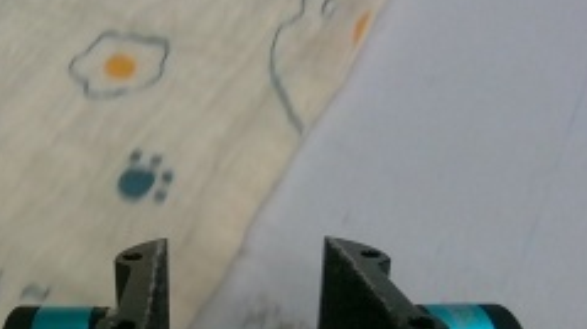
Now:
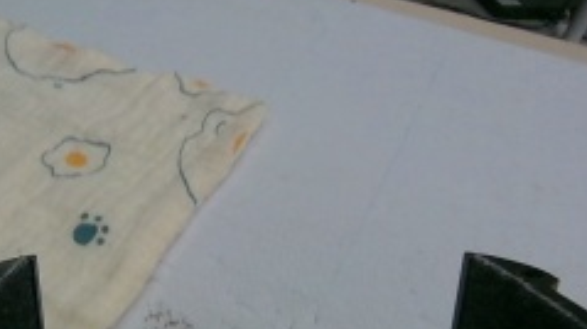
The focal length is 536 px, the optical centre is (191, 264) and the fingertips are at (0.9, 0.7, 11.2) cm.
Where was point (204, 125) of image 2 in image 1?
[305, 3]
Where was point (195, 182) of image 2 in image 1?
[298, 97]
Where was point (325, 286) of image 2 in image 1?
[510, 263]
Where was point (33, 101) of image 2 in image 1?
out of view
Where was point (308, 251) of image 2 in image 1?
[478, 205]
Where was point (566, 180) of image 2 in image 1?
out of view
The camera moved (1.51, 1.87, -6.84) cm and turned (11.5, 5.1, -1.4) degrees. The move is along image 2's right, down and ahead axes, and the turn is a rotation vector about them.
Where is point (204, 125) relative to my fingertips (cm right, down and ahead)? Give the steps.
In image 1: (305, 3)
Lens distortion: small
With the camera's turn undone = (305, 3) rotated by (-11.5, -5.1, 1.4) degrees = (254, 130)
Shift in x = 254 - 204 = 50 px
Pixels from centre = 254 - 191 = 63 px
Depth = (focal length * move right - pixels from centre * move ahead) / shift = (536 * 1.51 - 63 * (-6.84)) / 50 = (809.36 - (-430.92)) / 50 = 1240.28 / 50 = 24.8 cm
Right of the camera = (x - centre x) * depth / focal length = (204 - 191) * 24.8 / 536 = 0.6 cm
Down from the camera = (y - centre y) * depth / focal length = (125 - 264) * 24.8 / 536 = -6.4 cm
Offset = (right, down, depth) - fingertips = (0.6, -6.4, 24.8) - (0.9, 0.7, 11.2) = (-0.3, -7.1, 13.6) cm
If I closed now, would that point be between the fingertips? no
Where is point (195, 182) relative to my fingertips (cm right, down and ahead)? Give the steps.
In image 1: (298, 97)
Lens distortion: small
With the camera's turn undone = (298, 97) rotated by (-11.5, -5.1, 1.4) degrees = (248, 213)
Shift in x = 248 - 195 = 53 px
Pixels from centre = 248 - 191 = 57 px
Depth = (focal length * move right - pixels from centre * move ahead) / shift = (536 * 1.51 - 57 * (-6.84)) / 53 = (809.36 - (-389.88)) / 53 = 1199.24 / 53 = 22.6 cm
Right of the camera = (x - centre x) * depth / focal length = (195 - 191) * 22.6 / 536 = 0.2 cm
Down from the camera = (y - centre y) * depth / focal length = (182 - 264) * 22.6 / 536 = -3.5 cm
Offset = (right, down, depth) - fingertips = (0.2, -3.5, 22.6) - (0.9, 0.7, 11.2) = (-0.7, -4.2, 11.4) cm
If I closed now, would that point be between the fingertips? no
